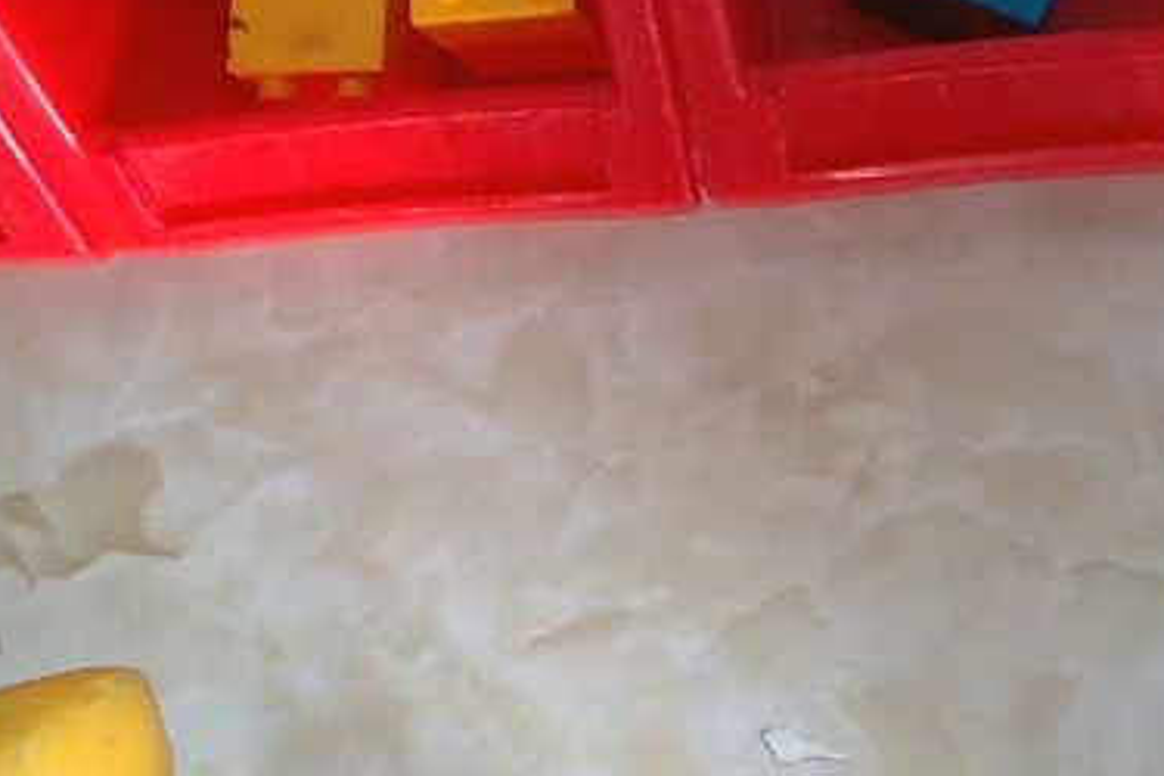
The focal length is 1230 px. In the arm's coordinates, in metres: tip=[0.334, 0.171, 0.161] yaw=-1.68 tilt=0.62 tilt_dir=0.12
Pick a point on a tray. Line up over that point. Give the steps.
Tray: at (699, 150)
Where the gripper would land: (884, 560)
Gap right in the image ≈ -0.028 m
Gap up in the image ≈ 0.073 m
Image right, in the arm's axes = (cos(yaw), sin(yaw)) = (cos(-1.68), sin(-1.68)) = (-0.109, -0.994)
Image up, in the arm's axes = (-sin(yaw), cos(yaw)) = (0.994, -0.109)
Move = gap right × image right + gap up × image up = -0.028 × (-0.109, -0.994) + 0.073 × (0.994, -0.109) = (0.076, 0.020) m
Goal = tip + move = (0.334, 0.171) + (0.076, 0.020) = (0.410, 0.191) m
Distance to move = √(0.076² + 0.020²) = 0.079 m
Already lined up (within 0.02 m)? 0.079 ≥ 0.02, so no
